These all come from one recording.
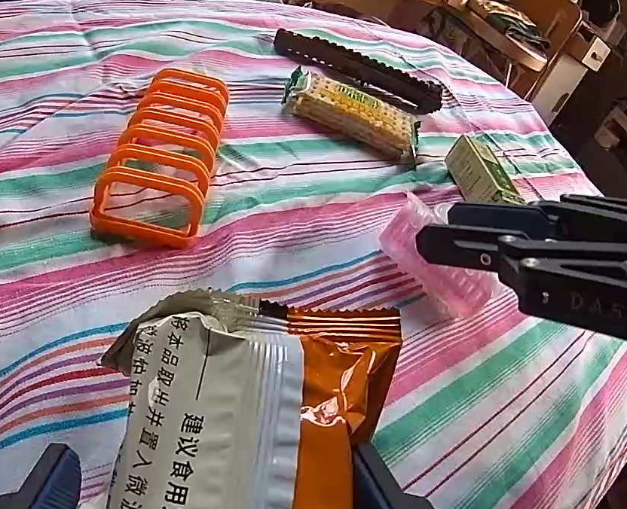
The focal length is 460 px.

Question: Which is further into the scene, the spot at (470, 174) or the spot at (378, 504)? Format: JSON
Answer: {"estimate": "spot at (470, 174)"}

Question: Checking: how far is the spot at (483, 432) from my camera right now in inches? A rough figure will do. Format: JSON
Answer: {"estimate_in": 8}

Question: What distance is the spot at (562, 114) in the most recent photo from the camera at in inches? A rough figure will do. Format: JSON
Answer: {"estimate_in": 80}

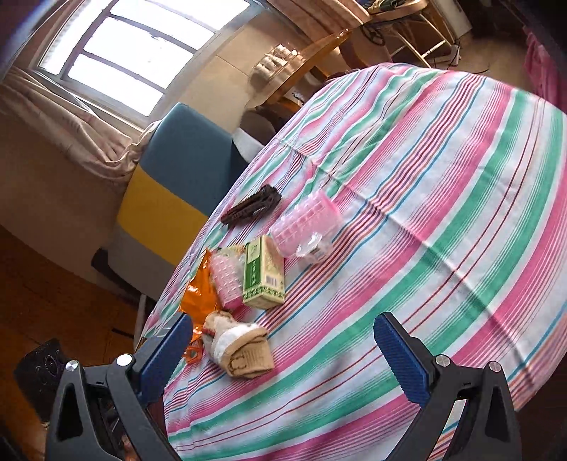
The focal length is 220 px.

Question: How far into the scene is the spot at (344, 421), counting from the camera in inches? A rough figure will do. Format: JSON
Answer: {"estimate_in": 4}

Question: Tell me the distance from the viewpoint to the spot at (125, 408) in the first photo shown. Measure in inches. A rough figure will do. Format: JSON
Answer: {"estimate_in": 5}

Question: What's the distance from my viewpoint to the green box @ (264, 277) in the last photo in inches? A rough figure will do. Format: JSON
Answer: {"estimate_in": 8}

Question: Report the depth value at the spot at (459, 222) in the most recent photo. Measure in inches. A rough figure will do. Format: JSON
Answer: {"estimate_in": 4}

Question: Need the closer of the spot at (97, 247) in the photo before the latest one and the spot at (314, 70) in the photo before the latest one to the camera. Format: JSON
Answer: {"estimate": "spot at (97, 247) in the photo before the latest one"}

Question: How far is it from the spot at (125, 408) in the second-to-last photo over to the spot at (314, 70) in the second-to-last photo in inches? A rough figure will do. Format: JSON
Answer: {"estimate_in": 13}

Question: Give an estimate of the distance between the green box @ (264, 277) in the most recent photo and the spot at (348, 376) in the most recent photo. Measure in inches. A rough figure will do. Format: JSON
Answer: {"estimate_in": 5}

